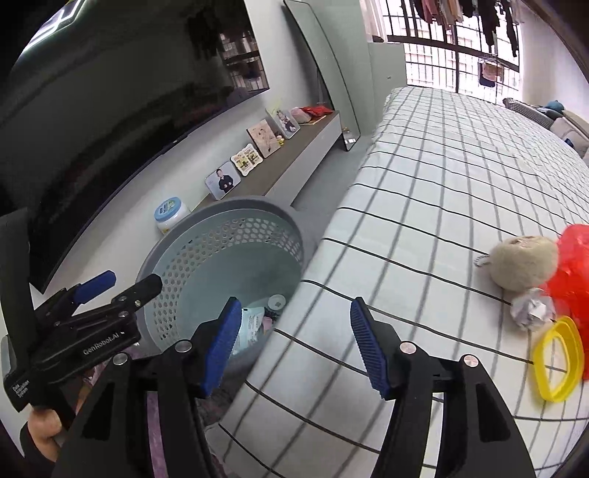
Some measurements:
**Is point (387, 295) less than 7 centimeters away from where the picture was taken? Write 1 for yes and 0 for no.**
0

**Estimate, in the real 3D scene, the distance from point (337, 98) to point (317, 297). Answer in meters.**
It's about 1.944 meters.

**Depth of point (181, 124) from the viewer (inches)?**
The camera is 26.7 inches from point (181, 124).

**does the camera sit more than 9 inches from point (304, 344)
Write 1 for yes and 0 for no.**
0

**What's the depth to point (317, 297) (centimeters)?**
Its depth is about 17.2 centimeters.

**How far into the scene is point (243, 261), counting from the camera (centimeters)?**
Roughly 41.4 centimeters.

